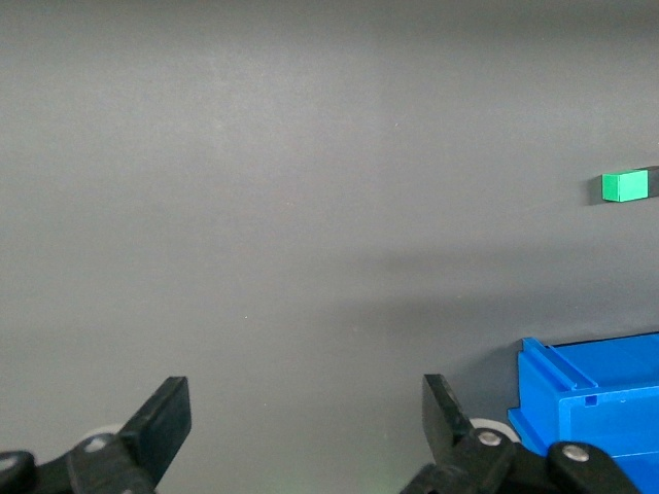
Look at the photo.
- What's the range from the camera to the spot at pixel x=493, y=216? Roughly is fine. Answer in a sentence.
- It's about 0.55 m away.
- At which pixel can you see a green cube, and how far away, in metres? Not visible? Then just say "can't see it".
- x=625, y=186, 0.51 m
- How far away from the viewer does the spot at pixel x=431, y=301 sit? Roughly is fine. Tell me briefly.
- Depth: 0.57 m.
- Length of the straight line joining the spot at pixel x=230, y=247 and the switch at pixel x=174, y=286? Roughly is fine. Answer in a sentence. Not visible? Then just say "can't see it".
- can't see it
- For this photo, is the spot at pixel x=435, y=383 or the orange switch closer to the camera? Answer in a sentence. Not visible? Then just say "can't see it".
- can't see it
